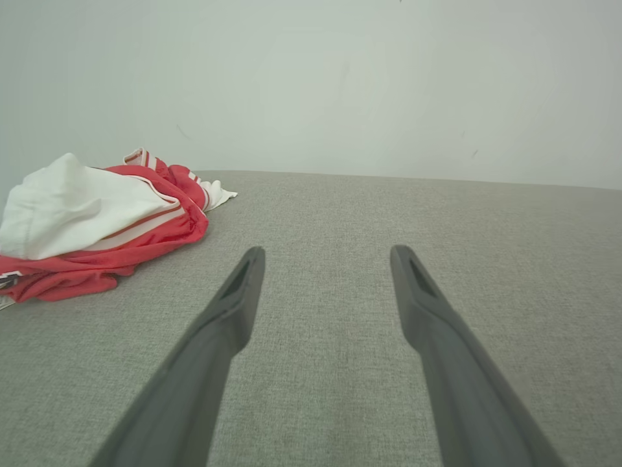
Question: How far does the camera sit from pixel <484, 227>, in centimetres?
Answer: 32

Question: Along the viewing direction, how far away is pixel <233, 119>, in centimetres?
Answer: 62

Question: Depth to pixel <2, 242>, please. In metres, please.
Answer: 0.22

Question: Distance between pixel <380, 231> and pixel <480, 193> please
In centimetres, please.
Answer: 19

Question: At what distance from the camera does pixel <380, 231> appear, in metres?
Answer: 0.32

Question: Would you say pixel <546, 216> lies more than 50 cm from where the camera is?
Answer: No.

